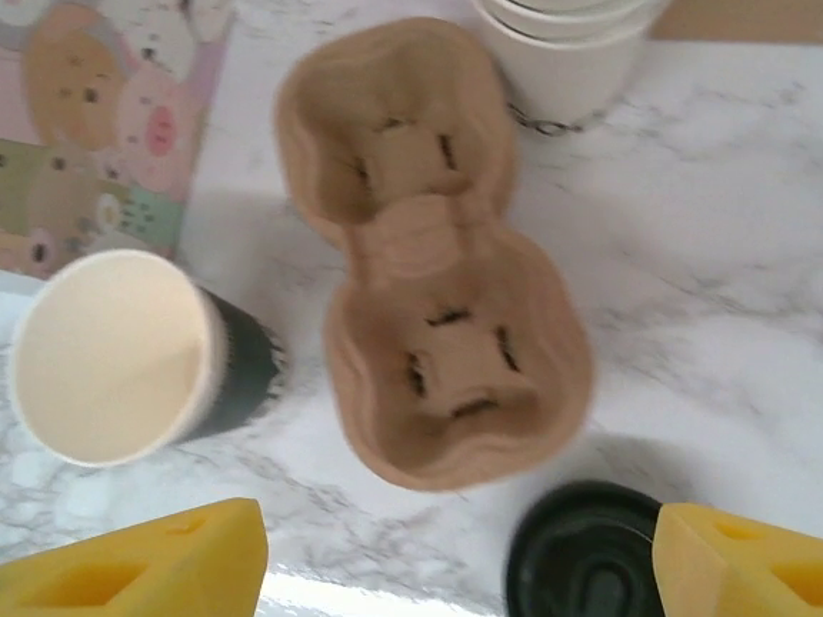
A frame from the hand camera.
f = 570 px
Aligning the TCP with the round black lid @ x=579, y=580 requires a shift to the right.
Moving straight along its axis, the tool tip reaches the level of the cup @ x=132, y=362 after 17.5 cm.
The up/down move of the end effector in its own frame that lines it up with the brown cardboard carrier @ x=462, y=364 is 7.0 cm down.
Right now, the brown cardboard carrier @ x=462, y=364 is 18.1 cm from the gripper tips.
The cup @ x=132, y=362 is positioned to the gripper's left.
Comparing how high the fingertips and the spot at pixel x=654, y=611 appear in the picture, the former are higher.
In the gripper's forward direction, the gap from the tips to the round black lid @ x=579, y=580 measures 9.5 cm.
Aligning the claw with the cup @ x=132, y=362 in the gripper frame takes 16.7 cm left and 7.4 cm down.
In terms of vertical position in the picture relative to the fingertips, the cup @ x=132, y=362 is further up.
